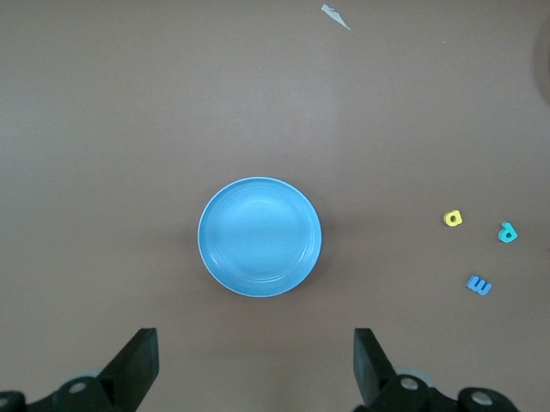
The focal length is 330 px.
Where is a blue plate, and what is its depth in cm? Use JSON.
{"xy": [259, 225], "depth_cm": 54.5}
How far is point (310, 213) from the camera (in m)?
0.53
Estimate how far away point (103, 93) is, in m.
0.52
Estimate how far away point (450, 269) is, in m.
0.56
